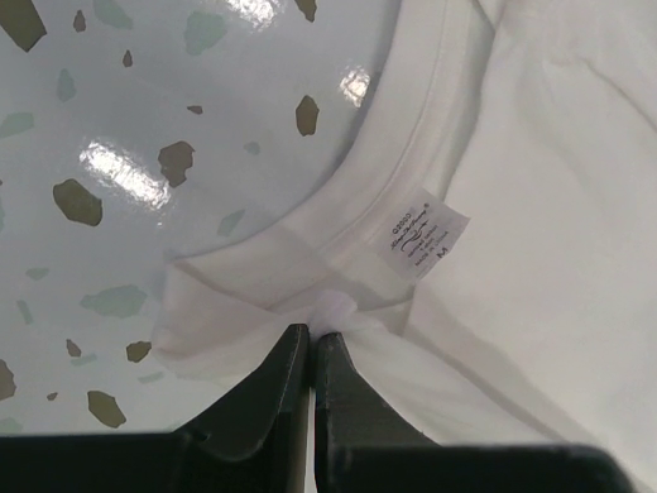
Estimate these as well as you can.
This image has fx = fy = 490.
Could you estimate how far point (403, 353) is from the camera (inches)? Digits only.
8.4
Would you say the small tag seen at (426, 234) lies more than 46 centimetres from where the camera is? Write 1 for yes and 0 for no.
0
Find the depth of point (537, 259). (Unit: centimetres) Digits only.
20.8
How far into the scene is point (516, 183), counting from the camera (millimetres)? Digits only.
196
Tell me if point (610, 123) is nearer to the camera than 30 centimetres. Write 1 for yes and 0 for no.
1
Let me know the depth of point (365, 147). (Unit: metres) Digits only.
0.184
